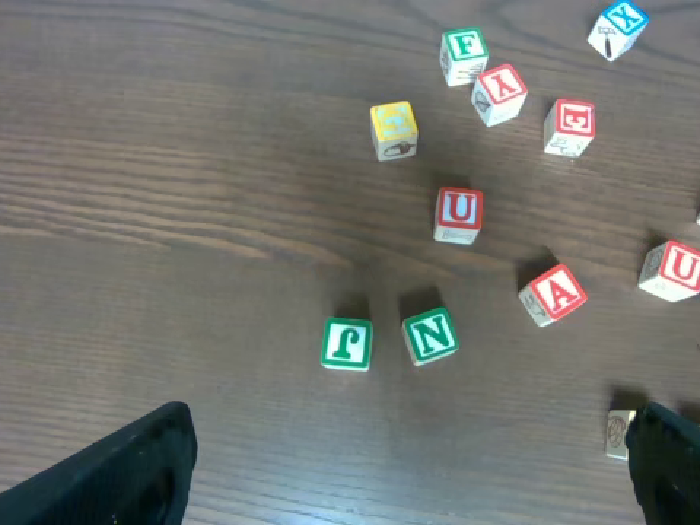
Is the green-lettered cube seen at (347, 337)'s width under 6 cm? Answer yes or no. yes
How wide is the red-faced cube seen at (551, 296), so I know how far to open the claw? 3.9 cm
If I'm looking through this camera, how far away is the green-lettered cube seen at (347, 337)? 30.2 cm
From the green-lettered cube seen at (347, 337), how far is the red-faced cube seen at (551, 296)? 13.7 cm
Please report the distance between the lens and the red-faced cube seen at (551, 296). 31.6 cm
